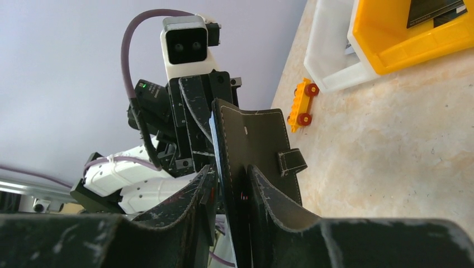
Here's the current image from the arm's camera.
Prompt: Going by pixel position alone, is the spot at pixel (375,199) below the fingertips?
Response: Yes.

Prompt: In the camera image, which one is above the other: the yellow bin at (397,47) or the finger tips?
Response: In the camera image, the yellow bin at (397,47) is above the finger tips.

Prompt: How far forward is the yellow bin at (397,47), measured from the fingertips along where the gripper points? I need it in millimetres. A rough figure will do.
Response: Something like 170 mm.

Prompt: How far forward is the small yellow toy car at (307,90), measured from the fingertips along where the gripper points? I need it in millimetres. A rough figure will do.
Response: Something like 315 mm.

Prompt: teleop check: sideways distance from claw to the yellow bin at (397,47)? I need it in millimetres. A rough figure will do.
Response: 186 mm to the right to line up with the yellow bin at (397,47).

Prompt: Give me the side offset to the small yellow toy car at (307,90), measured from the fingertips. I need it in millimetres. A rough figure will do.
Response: It comes to 150 mm to the right.

